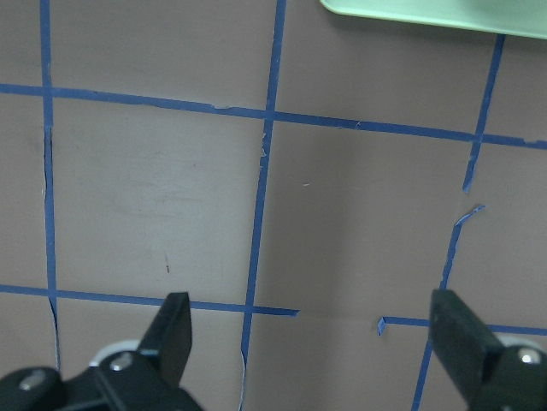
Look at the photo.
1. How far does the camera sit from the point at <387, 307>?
50.3 cm.
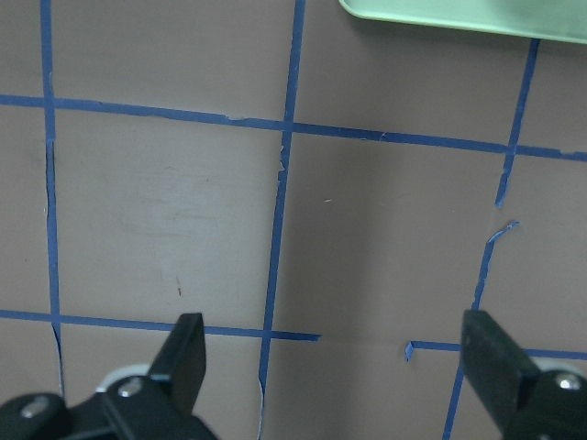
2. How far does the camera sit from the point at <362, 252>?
47.7 cm.
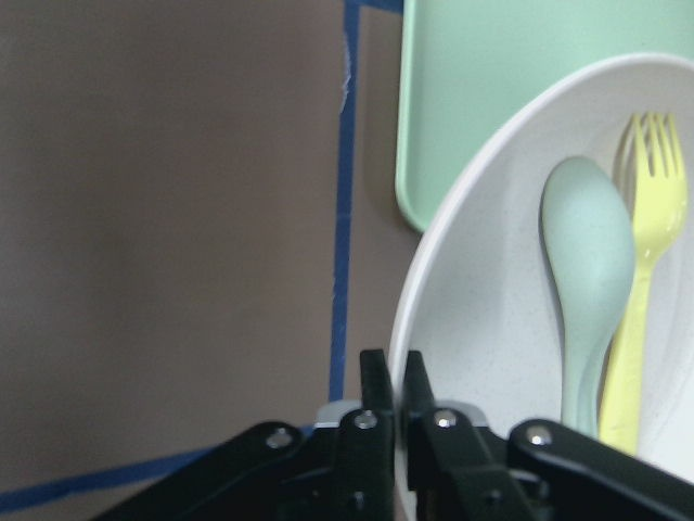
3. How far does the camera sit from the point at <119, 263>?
23.4 cm.
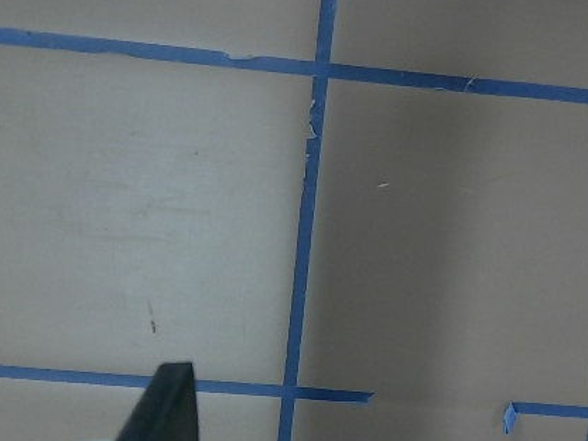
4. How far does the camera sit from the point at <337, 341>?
48.4 cm.
